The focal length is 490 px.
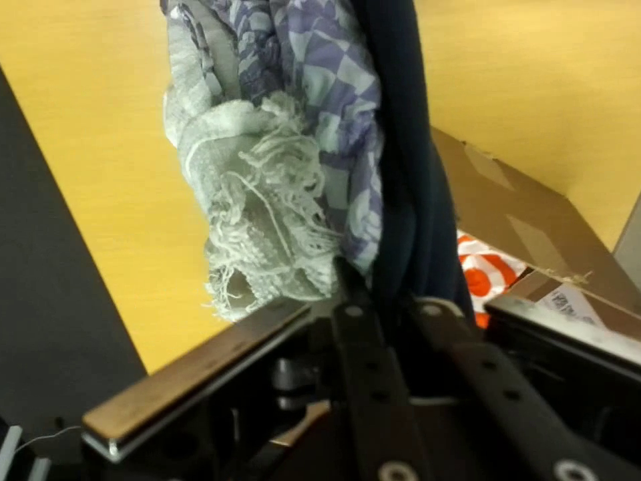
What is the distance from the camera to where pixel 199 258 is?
0.833 metres

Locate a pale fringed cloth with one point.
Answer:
(221, 147)

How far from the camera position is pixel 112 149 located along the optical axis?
0.685 meters

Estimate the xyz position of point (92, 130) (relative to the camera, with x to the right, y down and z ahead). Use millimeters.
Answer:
(-318, -153, 663)

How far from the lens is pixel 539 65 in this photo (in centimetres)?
64.8

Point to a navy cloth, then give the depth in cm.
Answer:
(420, 220), 14.8 cm

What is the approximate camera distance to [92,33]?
0.581 metres

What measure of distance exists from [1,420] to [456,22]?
3.043 metres

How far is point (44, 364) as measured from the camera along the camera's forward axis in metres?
2.249

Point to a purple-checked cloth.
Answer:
[350, 100]

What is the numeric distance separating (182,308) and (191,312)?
2.0 centimetres

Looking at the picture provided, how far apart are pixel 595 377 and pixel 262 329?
7.4cm

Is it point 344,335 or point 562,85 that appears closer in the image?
point 344,335

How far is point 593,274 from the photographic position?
593 millimetres

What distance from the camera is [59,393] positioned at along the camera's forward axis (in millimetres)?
2405

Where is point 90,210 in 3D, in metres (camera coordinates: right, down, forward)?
(-0.364, -0.048, 0.752)

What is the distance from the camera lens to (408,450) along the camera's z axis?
2.96 inches

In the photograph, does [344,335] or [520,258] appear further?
[520,258]

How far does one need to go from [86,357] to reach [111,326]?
0.282 m

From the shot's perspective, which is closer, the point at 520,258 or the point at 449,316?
the point at 449,316
